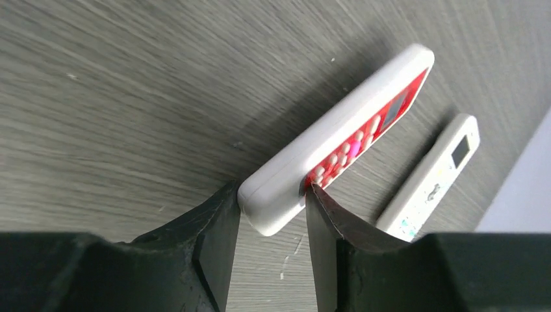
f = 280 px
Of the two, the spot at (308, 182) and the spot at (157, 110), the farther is the spot at (308, 182).
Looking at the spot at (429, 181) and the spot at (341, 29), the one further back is the spot at (429, 181).
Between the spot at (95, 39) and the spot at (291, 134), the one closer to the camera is the spot at (95, 39).
